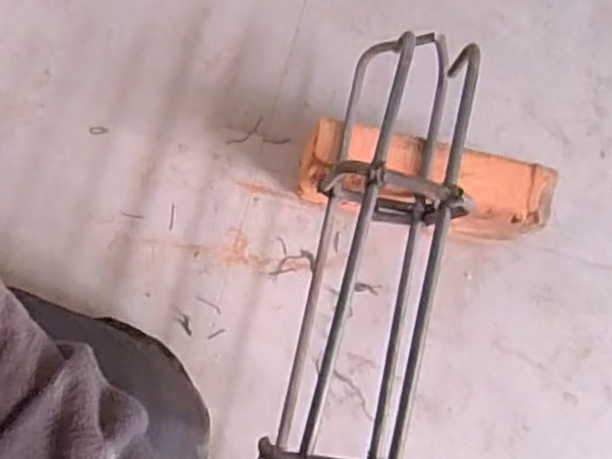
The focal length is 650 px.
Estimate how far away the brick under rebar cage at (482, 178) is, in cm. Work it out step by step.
Opposite edges: (302, 155), (551, 210)
Physical span ≈ 21.5 cm
Span in the image = √((551 − 302)² + (210 − 155)²) = 255 px
Depth = focal length × physical span ÷ span in the image = 650 × 21.5 ÷ 255 = 54.8 cm
